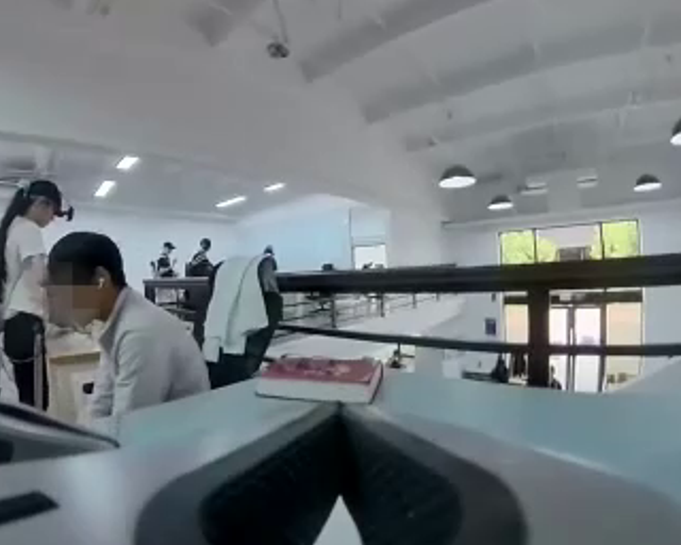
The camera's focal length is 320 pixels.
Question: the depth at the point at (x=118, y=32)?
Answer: 7.3 feet

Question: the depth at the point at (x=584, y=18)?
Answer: 8.3 feet

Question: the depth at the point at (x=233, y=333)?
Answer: 4.0 feet

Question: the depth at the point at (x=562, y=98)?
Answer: 13.4 feet

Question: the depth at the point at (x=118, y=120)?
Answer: 8.1 feet

